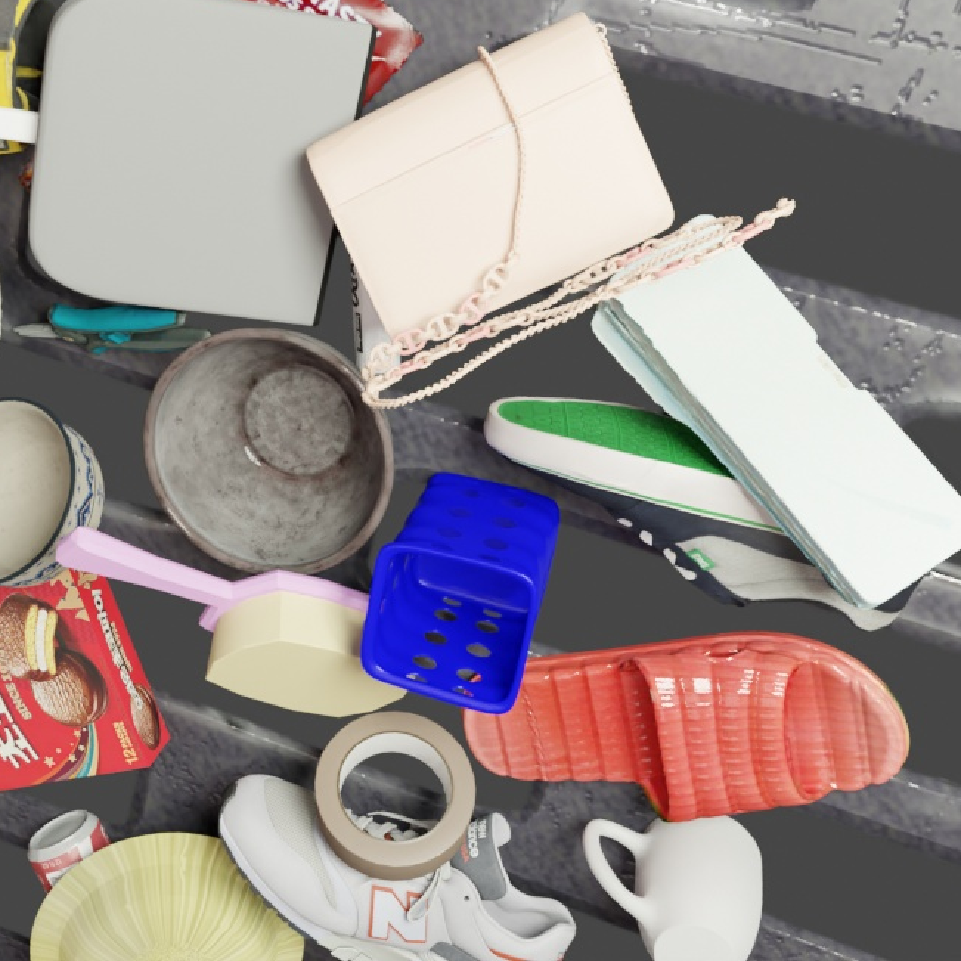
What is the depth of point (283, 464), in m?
0.740
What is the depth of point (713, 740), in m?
0.736
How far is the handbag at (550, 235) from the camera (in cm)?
62.4
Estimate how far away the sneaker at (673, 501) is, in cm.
70.9
